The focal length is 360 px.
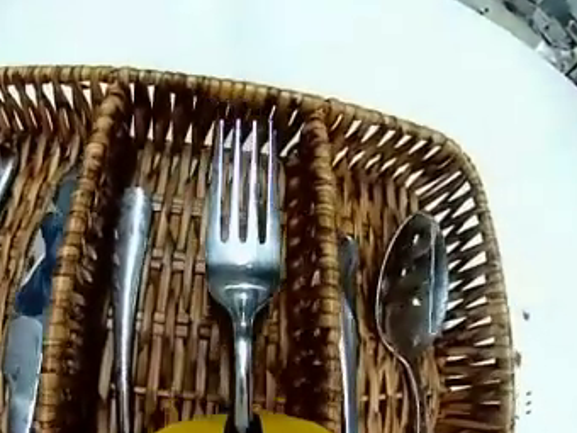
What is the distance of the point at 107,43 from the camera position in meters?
0.19

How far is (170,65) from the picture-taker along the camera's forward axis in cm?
19.6

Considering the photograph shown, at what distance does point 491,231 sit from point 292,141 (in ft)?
0.33

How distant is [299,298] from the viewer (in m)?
0.13

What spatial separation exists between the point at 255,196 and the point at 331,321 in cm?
5.4

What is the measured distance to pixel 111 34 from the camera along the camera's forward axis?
0.20 metres

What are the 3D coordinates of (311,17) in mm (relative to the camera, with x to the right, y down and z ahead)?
(24, -165, 265)

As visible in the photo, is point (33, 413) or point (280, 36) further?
point (280, 36)

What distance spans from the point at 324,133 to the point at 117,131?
3.16 inches

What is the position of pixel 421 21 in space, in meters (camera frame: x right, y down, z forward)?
(0.155, -0.220, 0.340)

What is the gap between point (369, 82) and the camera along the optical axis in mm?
243

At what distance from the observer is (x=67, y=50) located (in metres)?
0.18

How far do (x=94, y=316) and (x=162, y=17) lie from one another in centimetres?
20.9

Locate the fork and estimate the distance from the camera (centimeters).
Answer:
(241, 257), 12.3 centimeters

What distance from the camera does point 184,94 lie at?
132 millimetres

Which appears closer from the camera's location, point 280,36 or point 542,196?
point 280,36

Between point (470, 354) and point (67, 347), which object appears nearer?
point (67, 347)

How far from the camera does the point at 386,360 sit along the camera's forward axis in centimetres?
14.8
